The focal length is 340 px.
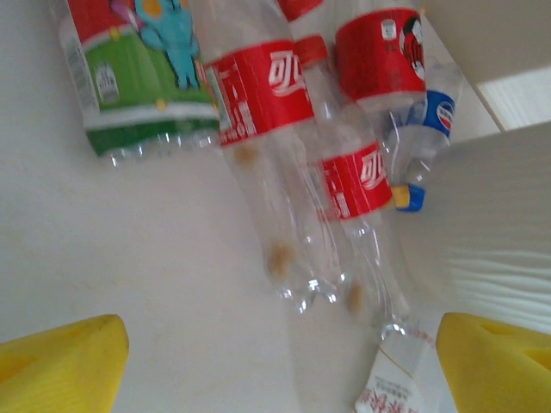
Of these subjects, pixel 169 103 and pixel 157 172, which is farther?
pixel 157 172

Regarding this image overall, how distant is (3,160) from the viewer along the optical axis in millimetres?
153

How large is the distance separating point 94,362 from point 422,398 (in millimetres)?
276

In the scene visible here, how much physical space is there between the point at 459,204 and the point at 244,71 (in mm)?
237

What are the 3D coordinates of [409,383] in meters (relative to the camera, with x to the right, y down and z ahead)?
(0.109, 0.145, 0.274)

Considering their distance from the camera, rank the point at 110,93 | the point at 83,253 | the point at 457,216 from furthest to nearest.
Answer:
the point at 457,216, the point at 83,253, the point at 110,93

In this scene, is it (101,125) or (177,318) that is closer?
(101,125)

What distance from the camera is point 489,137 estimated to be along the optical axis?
0.33 m

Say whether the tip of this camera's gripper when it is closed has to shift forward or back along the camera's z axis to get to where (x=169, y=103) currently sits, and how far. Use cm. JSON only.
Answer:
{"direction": "forward", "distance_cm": 4.7}

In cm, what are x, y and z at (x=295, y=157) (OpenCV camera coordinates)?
(1.2, -2.9, 20.0)

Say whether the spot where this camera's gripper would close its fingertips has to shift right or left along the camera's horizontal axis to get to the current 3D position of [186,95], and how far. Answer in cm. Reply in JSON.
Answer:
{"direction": "left", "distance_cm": 4.0}

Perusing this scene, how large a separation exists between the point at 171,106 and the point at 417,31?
0.727 ft

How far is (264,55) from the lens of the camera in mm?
176

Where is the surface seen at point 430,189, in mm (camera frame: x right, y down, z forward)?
(153, -16, 333)

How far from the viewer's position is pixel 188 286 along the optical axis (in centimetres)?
20.8

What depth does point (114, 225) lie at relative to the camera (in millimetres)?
182

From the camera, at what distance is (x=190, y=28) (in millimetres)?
153

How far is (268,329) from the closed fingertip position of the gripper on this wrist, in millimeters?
163

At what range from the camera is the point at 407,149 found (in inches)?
12.16

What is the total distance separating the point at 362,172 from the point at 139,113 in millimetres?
149

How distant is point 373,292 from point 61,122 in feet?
0.77

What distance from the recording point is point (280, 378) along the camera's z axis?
253 mm

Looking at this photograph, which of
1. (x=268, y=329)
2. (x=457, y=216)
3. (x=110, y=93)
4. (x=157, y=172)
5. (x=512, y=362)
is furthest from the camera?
(x=457, y=216)

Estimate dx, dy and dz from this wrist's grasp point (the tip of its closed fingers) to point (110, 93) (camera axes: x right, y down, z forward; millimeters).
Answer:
(-69, -81, 44)

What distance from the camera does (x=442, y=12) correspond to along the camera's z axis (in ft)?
1.41

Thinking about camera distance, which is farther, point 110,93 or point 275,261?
point 275,261

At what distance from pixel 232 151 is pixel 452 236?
21.5 centimetres
